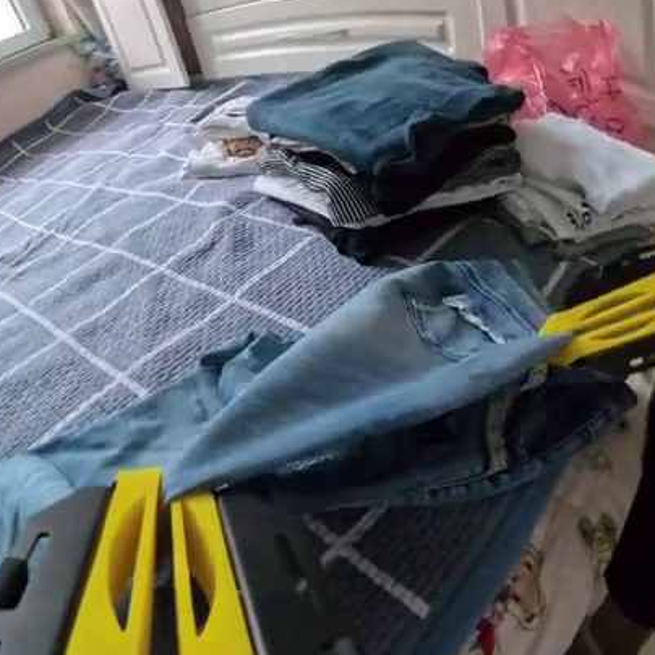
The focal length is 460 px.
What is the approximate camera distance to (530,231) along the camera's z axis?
0.64 m

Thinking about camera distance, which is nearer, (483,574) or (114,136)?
(483,574)

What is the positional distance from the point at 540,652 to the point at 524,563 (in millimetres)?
67

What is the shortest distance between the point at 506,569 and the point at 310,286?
392 millimetres

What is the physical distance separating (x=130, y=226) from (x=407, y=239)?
18.86 inches

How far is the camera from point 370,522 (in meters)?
0.33

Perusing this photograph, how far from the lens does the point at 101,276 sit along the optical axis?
26.35 inches

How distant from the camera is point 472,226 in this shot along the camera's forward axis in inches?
26.96

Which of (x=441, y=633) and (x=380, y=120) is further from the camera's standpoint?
(x=380, y=120)

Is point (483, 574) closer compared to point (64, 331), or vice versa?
point (483, 574)

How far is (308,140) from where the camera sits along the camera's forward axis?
58.2cm

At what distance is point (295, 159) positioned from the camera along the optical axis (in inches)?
26.08

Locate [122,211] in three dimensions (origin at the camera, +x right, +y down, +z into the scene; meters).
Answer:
(-0.380, -0.246, 0.848)

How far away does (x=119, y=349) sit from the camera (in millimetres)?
520

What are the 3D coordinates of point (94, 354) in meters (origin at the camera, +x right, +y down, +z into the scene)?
(-0.281, 0.023, 0.516)

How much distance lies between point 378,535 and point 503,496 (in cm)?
10.7

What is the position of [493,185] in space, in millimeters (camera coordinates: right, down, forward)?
(241, -207, 656)

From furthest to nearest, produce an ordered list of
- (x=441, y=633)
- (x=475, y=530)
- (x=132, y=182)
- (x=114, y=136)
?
1. (x=114, y=136)
2. (x=132, y=182)
3. (x=475, y=530)
4. (x=441, y=633)

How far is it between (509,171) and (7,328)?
2.541 ft

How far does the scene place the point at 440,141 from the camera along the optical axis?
0.54 m

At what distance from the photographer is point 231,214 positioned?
75.5cm

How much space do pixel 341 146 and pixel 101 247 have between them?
0.46m

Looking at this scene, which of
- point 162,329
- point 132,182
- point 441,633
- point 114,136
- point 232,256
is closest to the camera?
point 441,633
